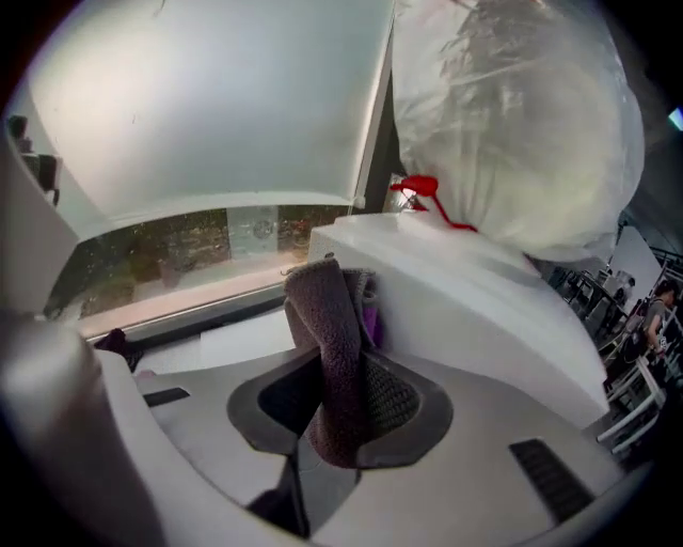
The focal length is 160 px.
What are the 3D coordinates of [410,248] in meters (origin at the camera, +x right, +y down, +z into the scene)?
(0.048, -0.016, 0.110)

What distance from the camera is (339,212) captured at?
0.783 meters

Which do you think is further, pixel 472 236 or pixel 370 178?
pixel 370 178

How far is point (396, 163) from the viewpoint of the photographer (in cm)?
60.2

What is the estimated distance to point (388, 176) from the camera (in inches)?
24.13

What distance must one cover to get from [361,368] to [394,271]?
0.063 metres

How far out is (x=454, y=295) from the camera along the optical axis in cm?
7.2

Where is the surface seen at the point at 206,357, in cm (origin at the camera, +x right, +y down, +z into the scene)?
(-40.9, 26.1, 36.5)

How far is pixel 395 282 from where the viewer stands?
92mm

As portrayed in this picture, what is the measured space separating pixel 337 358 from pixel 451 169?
0.158 metres

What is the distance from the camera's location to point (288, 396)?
0.218ft

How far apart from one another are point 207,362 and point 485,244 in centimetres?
64.3

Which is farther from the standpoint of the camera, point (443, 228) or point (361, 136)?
point (361, 136)

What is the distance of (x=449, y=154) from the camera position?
0.096 meters

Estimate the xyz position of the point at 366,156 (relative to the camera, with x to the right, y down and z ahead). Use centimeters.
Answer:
(10.2, -49.3, 61.2)

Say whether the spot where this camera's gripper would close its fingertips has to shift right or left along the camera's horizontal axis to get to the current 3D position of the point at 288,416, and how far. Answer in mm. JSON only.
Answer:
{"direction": "left", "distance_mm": 21}

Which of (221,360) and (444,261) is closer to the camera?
(444,261)

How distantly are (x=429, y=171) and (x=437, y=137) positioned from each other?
30mm

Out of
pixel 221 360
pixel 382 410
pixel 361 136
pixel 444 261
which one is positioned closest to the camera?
pixel 382 410

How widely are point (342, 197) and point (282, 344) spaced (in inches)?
24.38

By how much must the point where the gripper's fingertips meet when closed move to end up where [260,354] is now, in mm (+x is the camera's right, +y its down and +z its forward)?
(-246, 205, 329)

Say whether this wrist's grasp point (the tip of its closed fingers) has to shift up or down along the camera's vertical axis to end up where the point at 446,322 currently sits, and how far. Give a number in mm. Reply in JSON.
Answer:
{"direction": "up", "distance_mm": 26}

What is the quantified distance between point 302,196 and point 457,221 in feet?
1.757

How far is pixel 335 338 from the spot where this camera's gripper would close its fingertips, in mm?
24

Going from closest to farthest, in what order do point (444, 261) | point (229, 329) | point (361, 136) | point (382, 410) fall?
1. point (382, 410)
2. point (444, 261)
3. point (229, 329)
4. point (361, 136)

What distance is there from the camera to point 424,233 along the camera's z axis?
0.133 metres

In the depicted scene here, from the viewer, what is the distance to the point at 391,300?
9.7 centimetres
